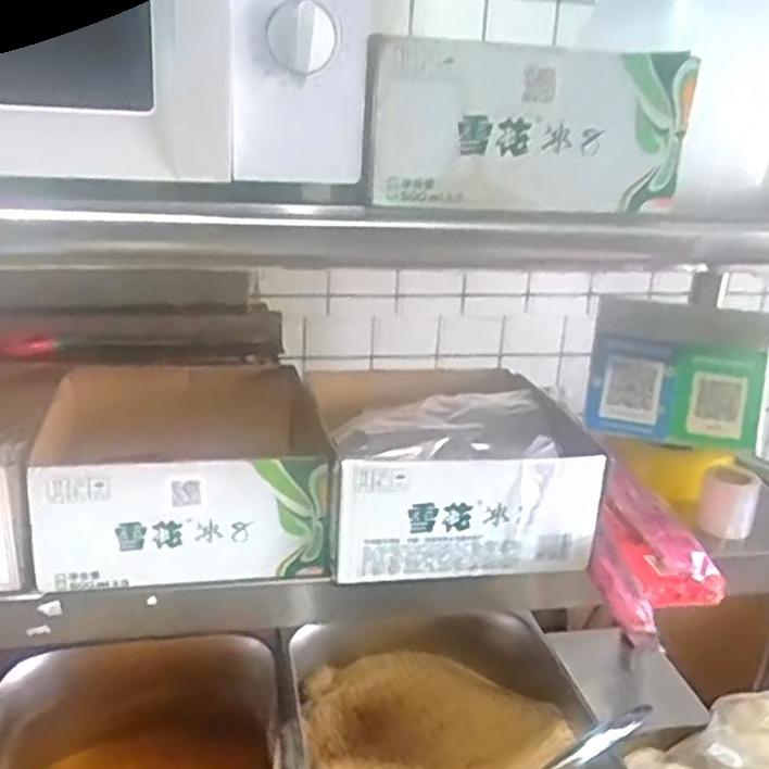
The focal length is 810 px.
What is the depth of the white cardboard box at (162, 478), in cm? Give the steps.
Edges: (27, 478), (330, 478)
True size ≈ 25.2 cm
Apparent size = 330 - 27 = 303 px
Depth = focal length · true size / apparent size = 810 · 25.2 / 303 = 67.4 cm
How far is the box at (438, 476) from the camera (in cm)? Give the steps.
Edges: (336, 474), (605, 474)
True size ≈ 23.4 cm
Apparent size = 605 - 336 = 269 px
Depth = focal length · true size / apparent size = 810 · 23.4 / 269 = 70.5 cm
